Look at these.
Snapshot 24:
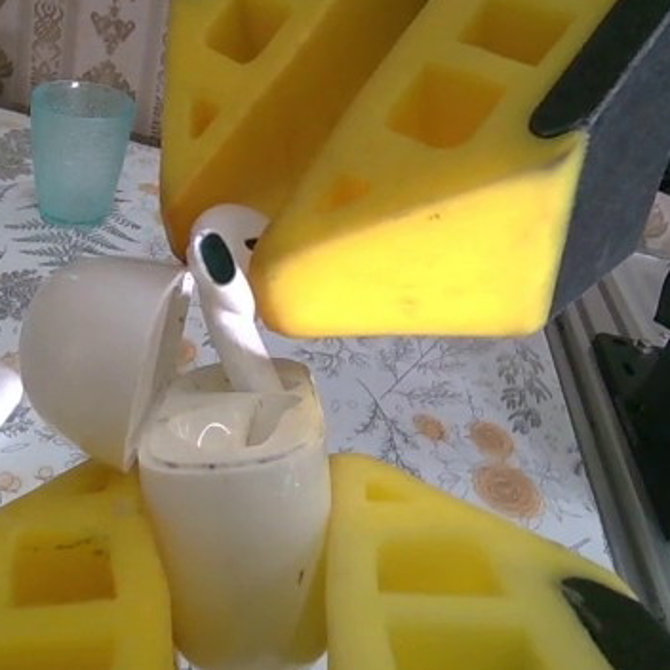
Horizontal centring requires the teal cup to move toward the right.
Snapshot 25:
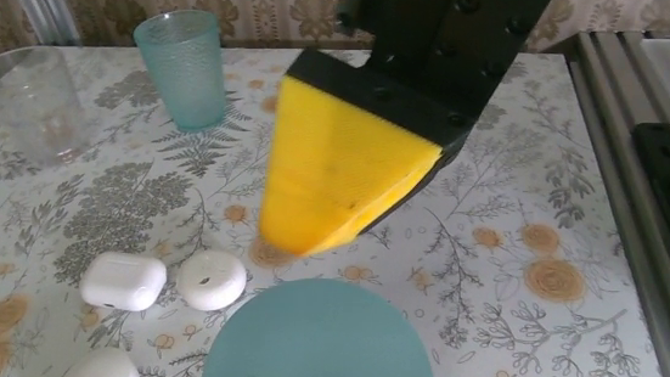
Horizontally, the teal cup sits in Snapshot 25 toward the left.
